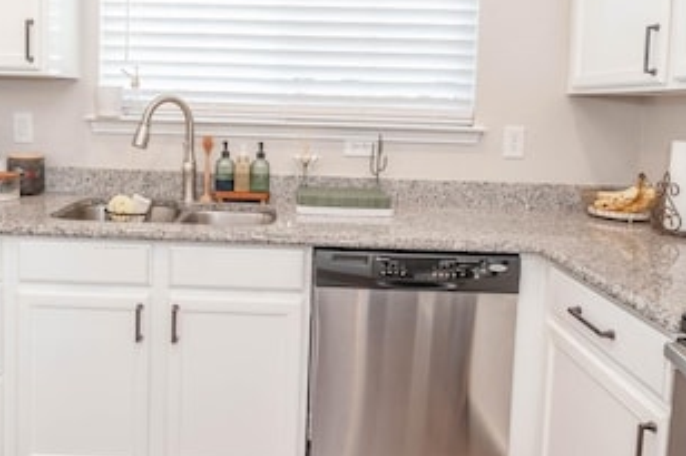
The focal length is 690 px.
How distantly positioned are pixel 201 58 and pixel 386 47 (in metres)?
0.73

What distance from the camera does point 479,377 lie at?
7.27 feet

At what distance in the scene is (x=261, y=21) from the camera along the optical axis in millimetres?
2604

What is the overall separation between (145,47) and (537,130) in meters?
1.57

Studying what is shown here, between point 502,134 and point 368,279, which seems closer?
point 368,279

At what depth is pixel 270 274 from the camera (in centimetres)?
211

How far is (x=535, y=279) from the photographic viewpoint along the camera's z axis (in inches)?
85.8

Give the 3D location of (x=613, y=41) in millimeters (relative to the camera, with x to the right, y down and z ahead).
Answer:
(878, -621, 2309)

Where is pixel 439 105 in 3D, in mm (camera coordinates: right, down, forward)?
(372, -487, 2713)

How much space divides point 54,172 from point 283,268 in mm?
1142

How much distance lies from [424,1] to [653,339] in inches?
62.6

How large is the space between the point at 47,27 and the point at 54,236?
777 mm

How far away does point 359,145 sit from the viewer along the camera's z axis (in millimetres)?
2698

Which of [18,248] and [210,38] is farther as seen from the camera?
[210,38]

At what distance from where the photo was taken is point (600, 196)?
102 inches

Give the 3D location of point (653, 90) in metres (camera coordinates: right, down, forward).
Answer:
(0.91, -0.42, 2.12)

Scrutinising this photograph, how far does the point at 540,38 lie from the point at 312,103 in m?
0.91

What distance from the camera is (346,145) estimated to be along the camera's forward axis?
2696 millimetres

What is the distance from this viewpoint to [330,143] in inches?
106

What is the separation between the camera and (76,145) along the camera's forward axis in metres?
2.64

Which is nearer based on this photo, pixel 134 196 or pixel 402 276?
pixel 402 276
